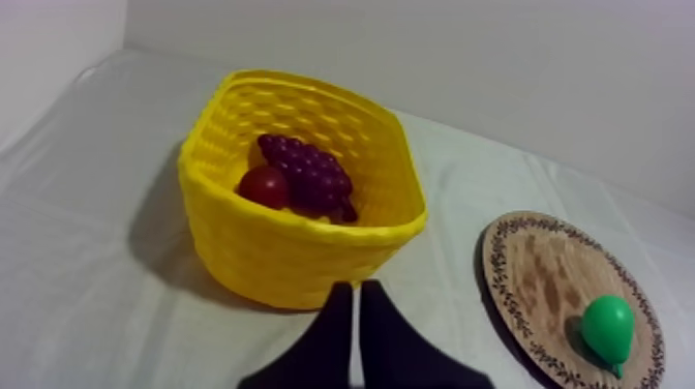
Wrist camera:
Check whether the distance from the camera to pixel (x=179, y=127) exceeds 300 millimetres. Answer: yes
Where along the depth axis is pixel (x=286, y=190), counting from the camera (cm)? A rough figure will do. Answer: Close to 40 centimetres.
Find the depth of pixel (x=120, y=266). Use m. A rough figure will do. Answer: Pixel (x=120, y=266) sits about 0.30 metres away.
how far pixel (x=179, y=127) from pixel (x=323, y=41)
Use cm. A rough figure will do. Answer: About 29 centimetres, straight-line.
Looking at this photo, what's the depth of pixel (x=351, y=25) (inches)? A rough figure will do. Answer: I'd estimate 24 inches.
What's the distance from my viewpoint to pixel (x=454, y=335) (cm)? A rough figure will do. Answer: Pixel (x=454, y=335) sits about 35 centimetres away.
